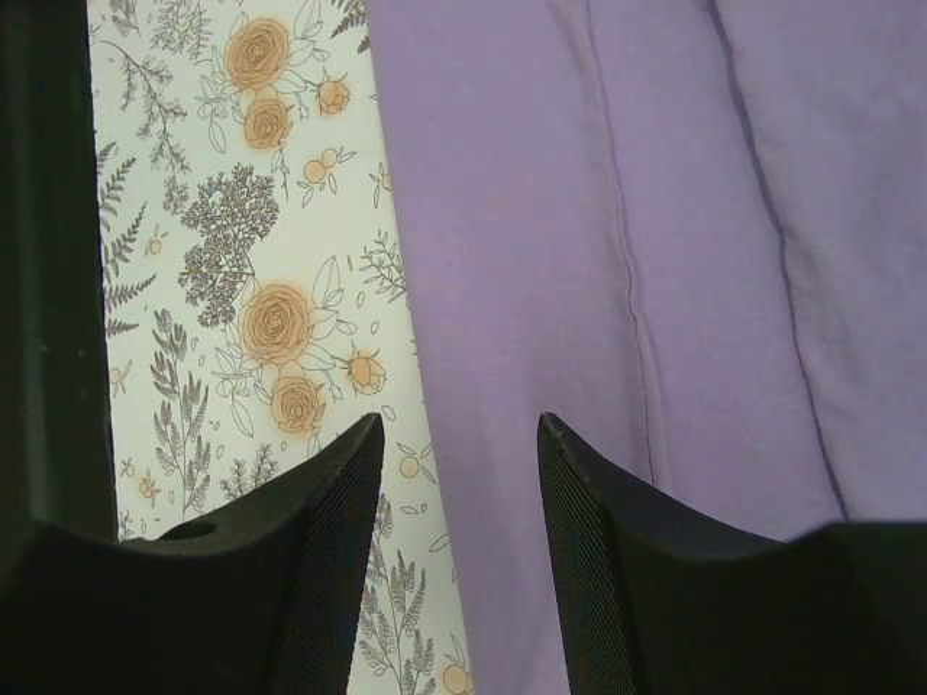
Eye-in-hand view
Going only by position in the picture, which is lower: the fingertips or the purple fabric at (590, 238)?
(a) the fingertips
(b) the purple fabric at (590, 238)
a
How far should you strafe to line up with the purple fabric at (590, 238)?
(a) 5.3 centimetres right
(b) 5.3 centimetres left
a
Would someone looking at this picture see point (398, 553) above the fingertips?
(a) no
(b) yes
a
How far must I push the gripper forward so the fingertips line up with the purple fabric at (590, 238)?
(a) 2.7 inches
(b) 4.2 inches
b
